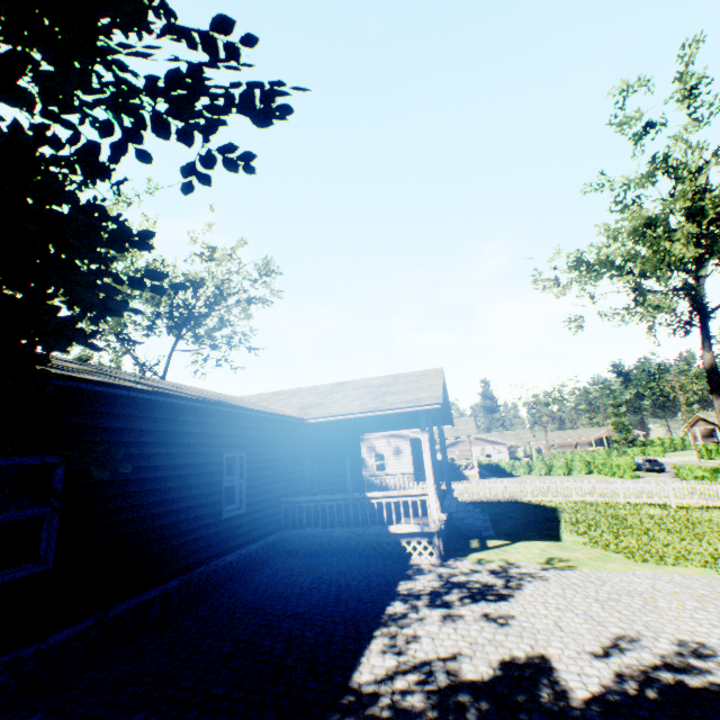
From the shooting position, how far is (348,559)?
10.2 m

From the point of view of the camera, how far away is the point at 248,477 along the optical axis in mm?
10258

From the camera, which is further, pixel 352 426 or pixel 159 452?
pixel 352 426

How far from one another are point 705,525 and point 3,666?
908 inches

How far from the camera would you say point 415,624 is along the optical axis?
642 centimetres

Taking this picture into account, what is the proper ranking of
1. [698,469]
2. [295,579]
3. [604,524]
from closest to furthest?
[295,579], [604,524], [698,469]

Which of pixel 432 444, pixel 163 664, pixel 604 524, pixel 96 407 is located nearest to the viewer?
pixel 163 664

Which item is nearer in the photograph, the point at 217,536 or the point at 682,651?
the point at 682,651

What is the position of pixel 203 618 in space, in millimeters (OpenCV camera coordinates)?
(-3002, 4939, 6887)

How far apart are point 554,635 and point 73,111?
8497 mm

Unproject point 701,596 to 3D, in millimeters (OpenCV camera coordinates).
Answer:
(7213, 5003, 7605)

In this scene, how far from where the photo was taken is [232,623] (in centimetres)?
653

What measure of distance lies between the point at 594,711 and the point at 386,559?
6367mm

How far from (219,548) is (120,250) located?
9.12m

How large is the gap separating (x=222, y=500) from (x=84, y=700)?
4515mm

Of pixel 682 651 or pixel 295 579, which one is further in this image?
pixel 295 579

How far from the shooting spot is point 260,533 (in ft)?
34.2

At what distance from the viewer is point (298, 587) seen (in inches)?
320

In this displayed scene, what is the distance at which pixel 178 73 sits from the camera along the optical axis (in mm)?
1709

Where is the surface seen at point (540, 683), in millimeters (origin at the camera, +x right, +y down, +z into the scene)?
(2420, 4334, 4824)

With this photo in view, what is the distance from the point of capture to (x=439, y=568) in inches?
371

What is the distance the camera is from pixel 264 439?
11430mm

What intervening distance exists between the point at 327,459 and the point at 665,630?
39.8 feet
